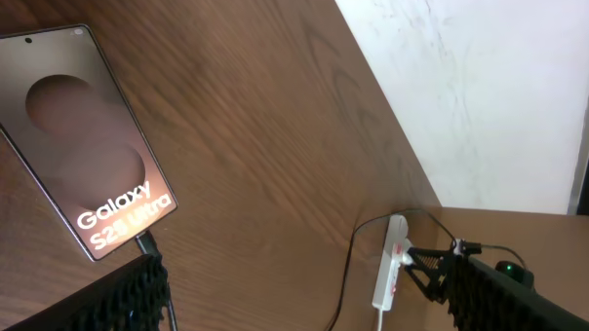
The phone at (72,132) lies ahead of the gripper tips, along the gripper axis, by 13.8cm.
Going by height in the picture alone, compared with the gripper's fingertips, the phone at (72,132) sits higher.
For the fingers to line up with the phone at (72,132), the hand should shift 17.2cm left.
